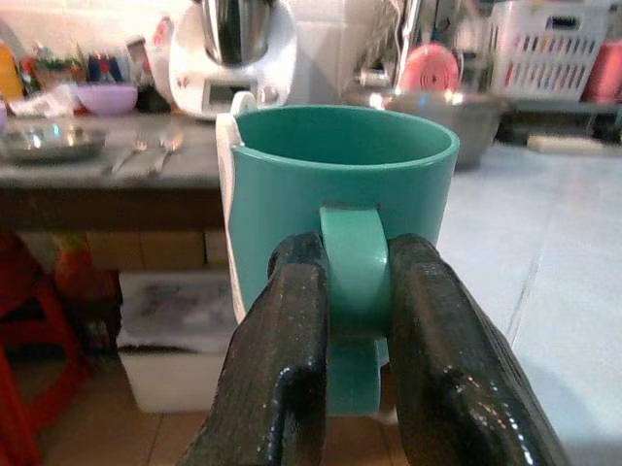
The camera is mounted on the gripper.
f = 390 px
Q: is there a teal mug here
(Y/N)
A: Y
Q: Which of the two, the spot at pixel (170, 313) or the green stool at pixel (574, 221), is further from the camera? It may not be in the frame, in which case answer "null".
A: null
